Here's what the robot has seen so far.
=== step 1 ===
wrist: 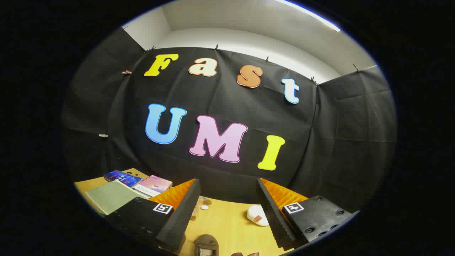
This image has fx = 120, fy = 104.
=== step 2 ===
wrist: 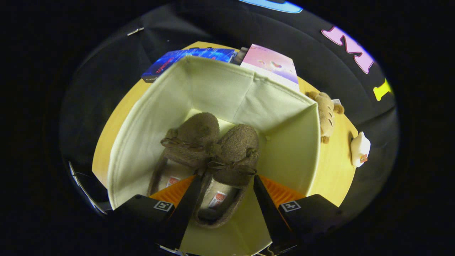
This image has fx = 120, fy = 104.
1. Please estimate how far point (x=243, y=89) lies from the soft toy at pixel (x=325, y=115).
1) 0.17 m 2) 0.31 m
2
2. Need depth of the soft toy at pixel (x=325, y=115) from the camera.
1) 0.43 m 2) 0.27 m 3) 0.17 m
2
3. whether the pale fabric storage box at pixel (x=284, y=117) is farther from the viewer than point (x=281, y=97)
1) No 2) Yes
2
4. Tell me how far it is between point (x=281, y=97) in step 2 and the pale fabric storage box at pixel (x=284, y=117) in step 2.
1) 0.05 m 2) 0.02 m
1
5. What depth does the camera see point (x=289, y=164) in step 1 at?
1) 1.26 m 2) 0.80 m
2
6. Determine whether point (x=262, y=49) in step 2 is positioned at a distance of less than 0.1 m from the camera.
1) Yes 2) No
2
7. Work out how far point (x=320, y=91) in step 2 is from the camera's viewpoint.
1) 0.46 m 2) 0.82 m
1
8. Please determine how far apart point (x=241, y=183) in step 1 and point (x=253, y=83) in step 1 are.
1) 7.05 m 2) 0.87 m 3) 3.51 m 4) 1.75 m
2
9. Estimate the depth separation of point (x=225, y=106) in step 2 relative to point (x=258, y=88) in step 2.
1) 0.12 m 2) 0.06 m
2
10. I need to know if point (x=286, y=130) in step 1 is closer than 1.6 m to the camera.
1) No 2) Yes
2
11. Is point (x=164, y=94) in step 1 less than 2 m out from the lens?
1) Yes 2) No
1
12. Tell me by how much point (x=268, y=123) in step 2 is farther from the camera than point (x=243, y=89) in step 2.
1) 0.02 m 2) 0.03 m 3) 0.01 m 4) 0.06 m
4
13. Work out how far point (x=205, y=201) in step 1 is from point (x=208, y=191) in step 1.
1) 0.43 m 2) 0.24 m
2
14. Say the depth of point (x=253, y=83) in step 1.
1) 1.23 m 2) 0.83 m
2
